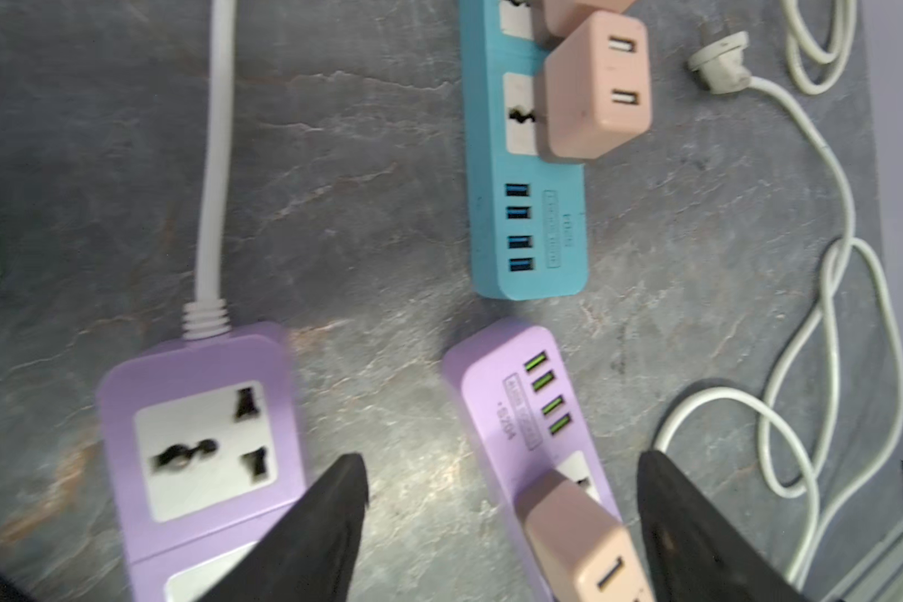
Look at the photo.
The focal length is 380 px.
Prompt: how far to strafe and how far to raise or lower to aim at the tan adapter seen at (582,542)
(in cm) Reply in plain English.
Response: Needs 3.2 cm to the right and 5.5 cm down to point at the tan adapter seen at (582,542).

Prompt: How much more must the gripper move forward for its fingers to be level with the tan adapter seen at (582,542), in cm? Tell me briefly.
Response: Around 1.6 cm to go.

